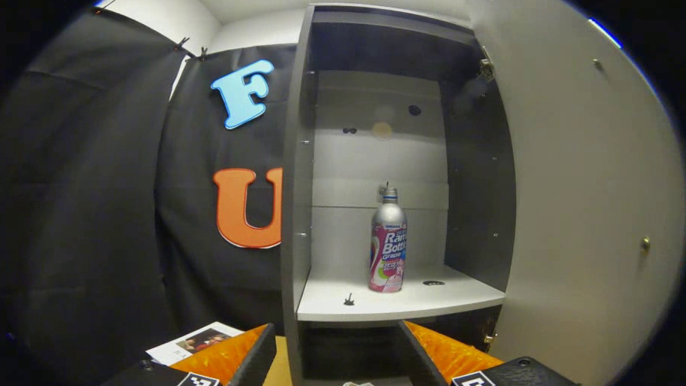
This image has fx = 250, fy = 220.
The distance between the lens and the point at 149,207 is 604mm.
The distance between the lens and the point at 523,188 is 320mm.
The distance between the lens and the point at 477,278 is 430mm.
The distance between the lens and the point at 374,90 is 626mm.
The distance between the lens and the point at 305,313 is 287mm.
The distance between the lens and the point at 245,357 is 84mm.
Between the point at 149,207 and the point at 523,188, the distance is 981mm.
